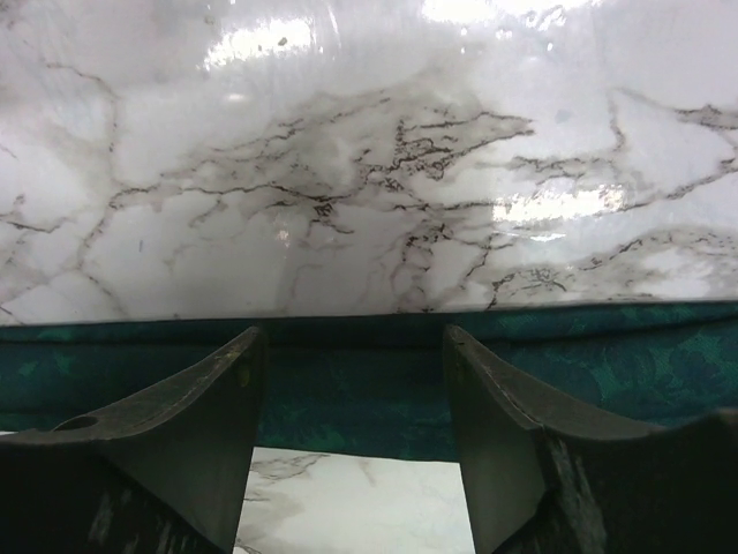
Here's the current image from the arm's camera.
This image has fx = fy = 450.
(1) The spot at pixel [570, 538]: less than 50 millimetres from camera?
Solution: no
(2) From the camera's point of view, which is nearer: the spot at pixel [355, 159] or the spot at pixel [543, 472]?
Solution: spot at pixel [543, 472]
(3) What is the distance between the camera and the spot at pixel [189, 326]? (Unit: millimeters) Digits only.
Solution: 168
